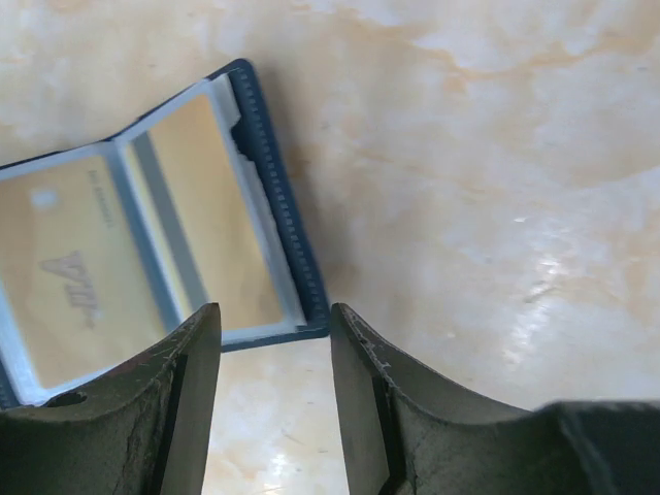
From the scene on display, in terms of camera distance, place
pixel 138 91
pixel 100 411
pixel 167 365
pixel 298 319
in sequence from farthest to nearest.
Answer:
pixel 138 91 > pixel 298 319 > pixel 167 365 > pixel 100 411

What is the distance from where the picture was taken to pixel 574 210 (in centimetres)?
15.7

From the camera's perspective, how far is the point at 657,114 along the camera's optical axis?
0.484 ft

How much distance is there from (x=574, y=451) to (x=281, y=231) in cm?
12.8

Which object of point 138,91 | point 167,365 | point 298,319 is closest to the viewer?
point 167,365

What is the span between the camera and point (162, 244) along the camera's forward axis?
0.579 feet

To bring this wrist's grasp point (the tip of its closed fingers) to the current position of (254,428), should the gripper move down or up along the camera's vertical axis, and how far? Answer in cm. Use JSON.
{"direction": "down", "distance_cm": 6.0}

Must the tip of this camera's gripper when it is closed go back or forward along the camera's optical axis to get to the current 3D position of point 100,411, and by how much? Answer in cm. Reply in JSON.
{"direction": "back", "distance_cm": 8.8}

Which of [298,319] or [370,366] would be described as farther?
[298,319]

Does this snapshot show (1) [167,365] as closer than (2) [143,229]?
Yes

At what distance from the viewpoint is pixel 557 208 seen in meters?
0.16

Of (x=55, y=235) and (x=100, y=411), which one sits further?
(x=55, y=235)

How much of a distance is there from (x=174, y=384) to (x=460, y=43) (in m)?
0.14

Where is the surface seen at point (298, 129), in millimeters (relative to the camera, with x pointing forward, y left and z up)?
(171, 12, 45)

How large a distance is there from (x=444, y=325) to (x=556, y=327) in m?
0.04

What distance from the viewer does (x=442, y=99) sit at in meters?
0.16

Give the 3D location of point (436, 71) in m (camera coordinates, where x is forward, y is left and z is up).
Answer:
(0.158, -0.036, 0.061)

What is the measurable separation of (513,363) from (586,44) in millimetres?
109

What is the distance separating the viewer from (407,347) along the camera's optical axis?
0.579 feet

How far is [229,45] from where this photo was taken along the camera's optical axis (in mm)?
171

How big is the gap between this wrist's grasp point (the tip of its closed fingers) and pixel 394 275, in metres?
0.05

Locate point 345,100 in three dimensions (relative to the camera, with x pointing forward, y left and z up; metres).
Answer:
(0.166, -0.005, 0.054)

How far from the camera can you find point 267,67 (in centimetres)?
17.0

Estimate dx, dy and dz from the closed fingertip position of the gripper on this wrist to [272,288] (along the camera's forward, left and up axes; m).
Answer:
(0.010, 0.002, 0.007)

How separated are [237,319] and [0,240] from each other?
0.311ft

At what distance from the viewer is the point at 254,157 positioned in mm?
151

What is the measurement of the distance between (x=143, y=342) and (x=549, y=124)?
0.17 metres
